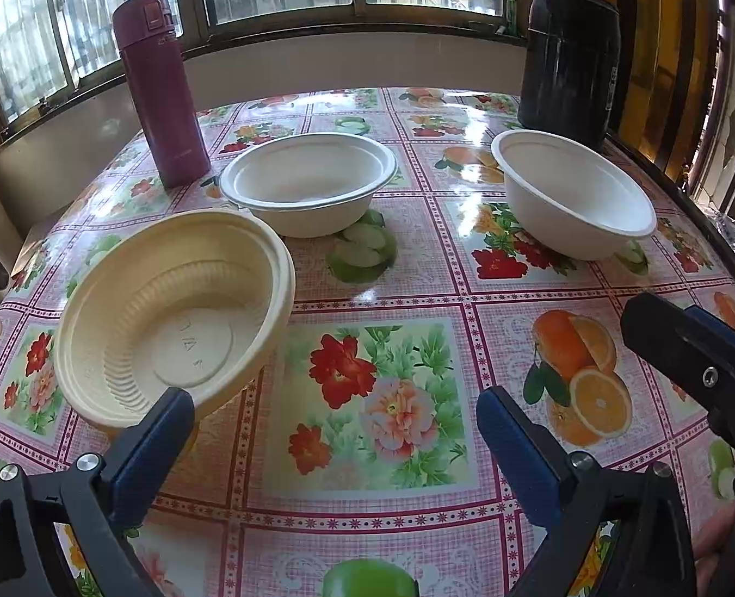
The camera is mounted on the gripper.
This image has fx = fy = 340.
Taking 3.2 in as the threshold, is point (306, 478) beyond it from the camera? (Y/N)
Y.

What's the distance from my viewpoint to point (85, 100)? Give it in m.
About 0.809 m.

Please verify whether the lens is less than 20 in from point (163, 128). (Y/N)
Y.

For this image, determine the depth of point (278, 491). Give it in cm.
About 12.9 cm.

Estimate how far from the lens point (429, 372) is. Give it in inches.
About 6.7 in.

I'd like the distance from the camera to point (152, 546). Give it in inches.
About 4.0 in.

